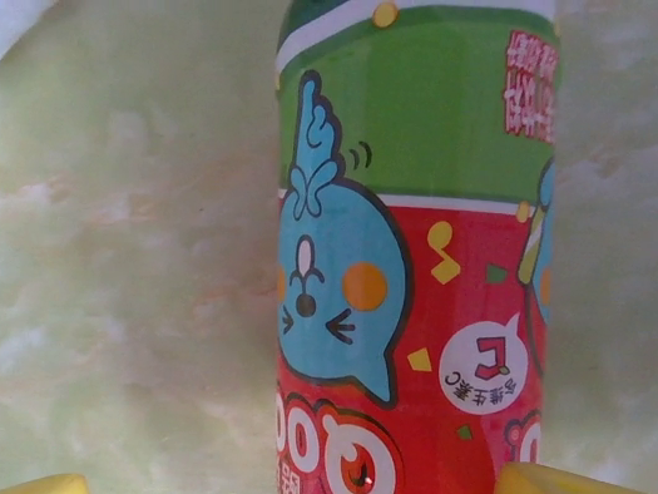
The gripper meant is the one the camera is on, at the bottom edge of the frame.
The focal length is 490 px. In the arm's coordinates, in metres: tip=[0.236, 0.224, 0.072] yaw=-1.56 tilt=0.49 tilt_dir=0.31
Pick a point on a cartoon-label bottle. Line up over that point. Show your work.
Cartoon-label bottle: at (405, 314)
Spot straight below the gripper: (299, 475)
Error right in the image ≈ 0.022 m
Error up in the image ≈ 0.034 m
Image right, in the arm's axes = (cos(yaw), sin(yaw)) = (cos(-1.56), sin(-1.56)) = (0.011, -1.000)
Image up, in the arm's axes = (-sin(yaw), cos(yaw)) = (1.000, 0.011)
Move = error right × image right + error up × image up = 0.022 × (0.011, -1.000) + 0.034 × (1.000, 0.011) = (0.034, -0.022) m
Goal = tip + move = (0.236, 0.224) + (0.034, -0.022) = (0.270, 0.202) m
Length of the move = √(0.034² + (-0.022)²) = 0.040 m
Lined up before the move (within 0.02 m)? 0.040 ≥ 0.02, so no
